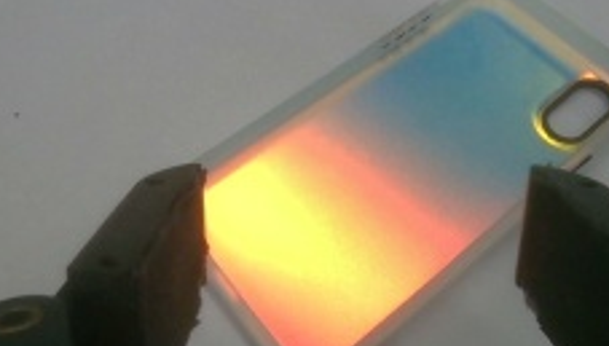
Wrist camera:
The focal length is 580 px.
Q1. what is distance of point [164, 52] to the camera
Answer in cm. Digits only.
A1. 20.3

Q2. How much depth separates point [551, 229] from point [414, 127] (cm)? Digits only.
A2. 9.8

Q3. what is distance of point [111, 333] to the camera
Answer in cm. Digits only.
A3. 6.8

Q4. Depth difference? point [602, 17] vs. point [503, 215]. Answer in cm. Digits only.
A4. 3.3

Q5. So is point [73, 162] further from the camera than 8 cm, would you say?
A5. Yes

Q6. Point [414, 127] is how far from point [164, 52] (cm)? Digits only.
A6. 9.0

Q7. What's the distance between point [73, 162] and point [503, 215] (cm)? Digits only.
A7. 13.4

